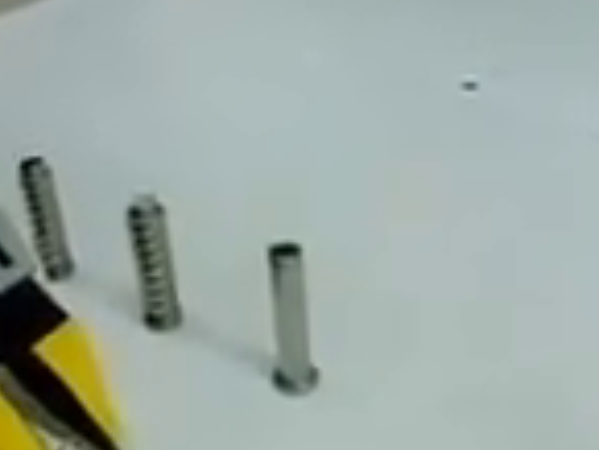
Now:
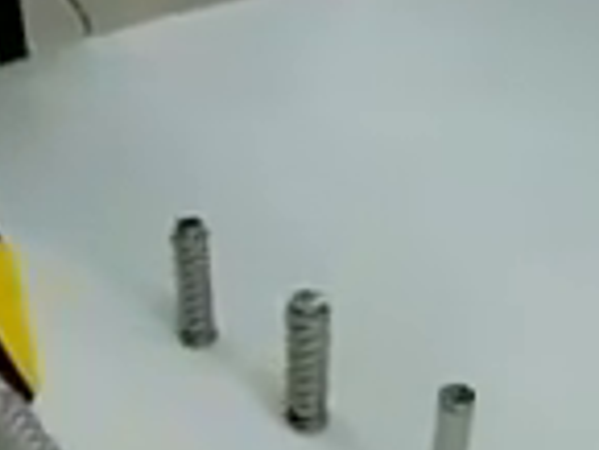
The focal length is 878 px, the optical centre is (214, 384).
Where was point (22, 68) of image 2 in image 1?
out of view
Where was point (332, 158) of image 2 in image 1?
[171, 108]
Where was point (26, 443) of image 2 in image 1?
moved
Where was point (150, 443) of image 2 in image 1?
hidden
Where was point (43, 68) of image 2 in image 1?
out of view
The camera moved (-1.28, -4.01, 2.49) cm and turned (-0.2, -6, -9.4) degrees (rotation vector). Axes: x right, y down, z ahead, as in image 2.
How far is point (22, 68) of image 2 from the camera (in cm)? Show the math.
Same point in image 1: out of view, so can't triangulate
Depth by eye ≈ 69.8 cm
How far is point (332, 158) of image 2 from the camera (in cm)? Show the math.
Same point in image 1: (171, 108)
Lens distortion: too large to triangulate
Depth by eye ≈ 52.0 cm
